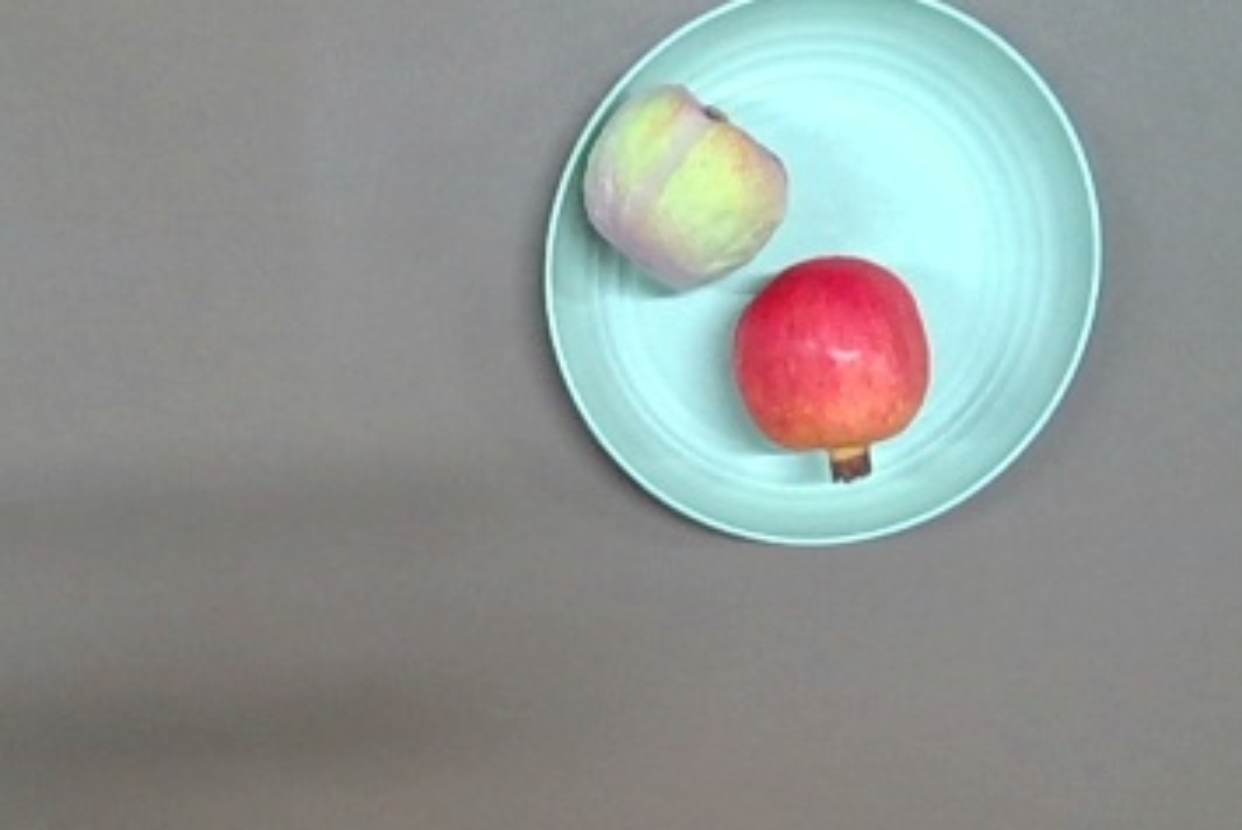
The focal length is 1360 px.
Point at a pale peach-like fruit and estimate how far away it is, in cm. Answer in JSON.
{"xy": [687, 187], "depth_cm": 50.8}
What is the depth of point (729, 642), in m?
0.607
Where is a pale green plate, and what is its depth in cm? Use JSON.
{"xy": [977, 117], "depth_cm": 54.3}
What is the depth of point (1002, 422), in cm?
56.2
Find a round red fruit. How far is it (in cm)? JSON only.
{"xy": [827, 358], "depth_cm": 51.2}
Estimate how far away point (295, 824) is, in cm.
63.6
